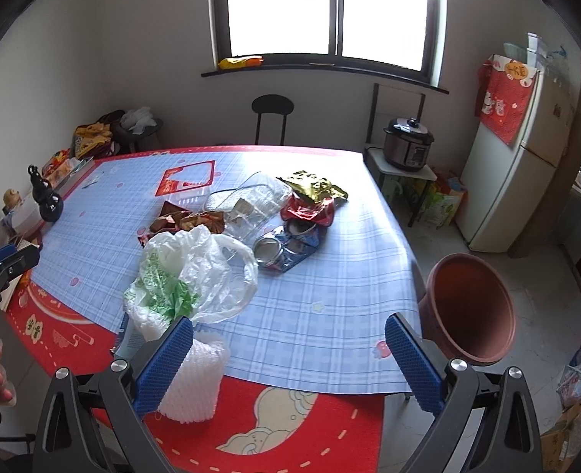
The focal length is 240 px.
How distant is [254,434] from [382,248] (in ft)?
1.137

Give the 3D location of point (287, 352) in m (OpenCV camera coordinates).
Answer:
(-0.004, 0.156, 0.294)

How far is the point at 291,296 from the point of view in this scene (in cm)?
35.6

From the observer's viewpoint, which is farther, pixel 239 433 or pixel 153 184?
pixel 153 184

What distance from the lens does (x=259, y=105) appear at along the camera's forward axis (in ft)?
3.901

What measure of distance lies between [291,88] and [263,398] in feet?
4.887

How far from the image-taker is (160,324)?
224 millimetres

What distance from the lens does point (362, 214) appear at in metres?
0.472

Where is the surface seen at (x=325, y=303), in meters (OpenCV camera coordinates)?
(0.054, 0.101, 0.346)

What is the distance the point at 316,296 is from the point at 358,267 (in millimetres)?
88

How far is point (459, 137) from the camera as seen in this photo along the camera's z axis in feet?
4.404

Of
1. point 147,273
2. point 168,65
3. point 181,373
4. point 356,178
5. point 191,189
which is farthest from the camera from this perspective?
point 168,65

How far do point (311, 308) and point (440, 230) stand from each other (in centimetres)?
160.3

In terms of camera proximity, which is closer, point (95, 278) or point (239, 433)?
point (239, 433)

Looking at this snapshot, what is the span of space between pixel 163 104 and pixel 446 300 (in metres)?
1.810

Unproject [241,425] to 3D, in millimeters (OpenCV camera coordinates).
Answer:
(-61, 234, 221)

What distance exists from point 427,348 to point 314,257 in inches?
13.08

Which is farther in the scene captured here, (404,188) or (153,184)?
(404,188)

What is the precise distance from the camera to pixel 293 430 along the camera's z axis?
0.714ft

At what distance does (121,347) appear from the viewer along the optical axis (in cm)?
26.0

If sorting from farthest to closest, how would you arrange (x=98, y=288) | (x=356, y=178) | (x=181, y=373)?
1. (x=356, y=178)
2. (x=98, y=288)
3. (x=181, y=373)

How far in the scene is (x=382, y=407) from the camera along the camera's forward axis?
0.228m

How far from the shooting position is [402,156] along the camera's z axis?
3.832 feet
